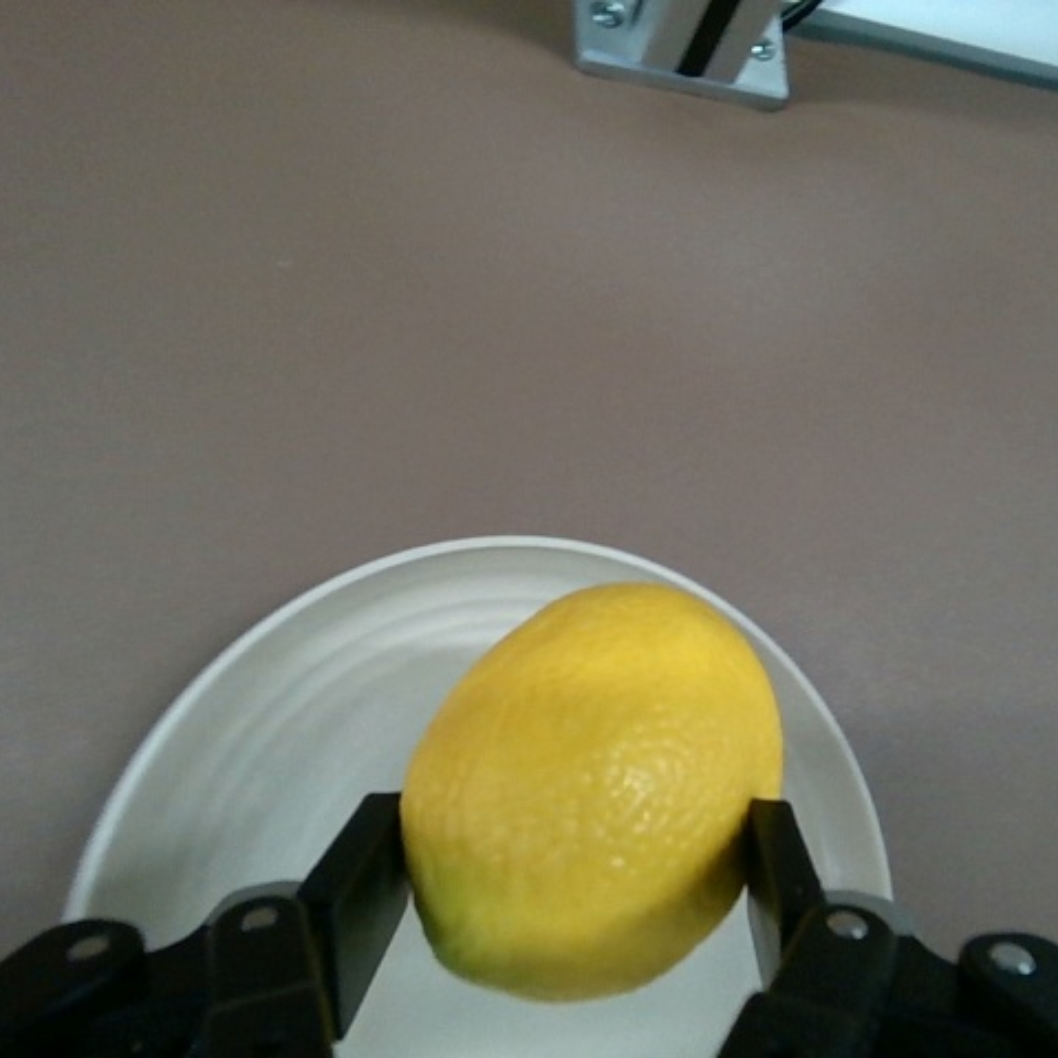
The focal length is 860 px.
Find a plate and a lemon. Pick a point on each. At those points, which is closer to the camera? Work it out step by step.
Plate: at (303, 721), depth ≈ 21.0 cm
Lemon: at (583, 781), depth ≈ 13.5 cm
Depths: 13.5 < 21.0
Closer to the camera: lemon
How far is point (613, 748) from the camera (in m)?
0.137
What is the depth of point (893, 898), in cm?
25.7
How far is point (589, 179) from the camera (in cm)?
28.5
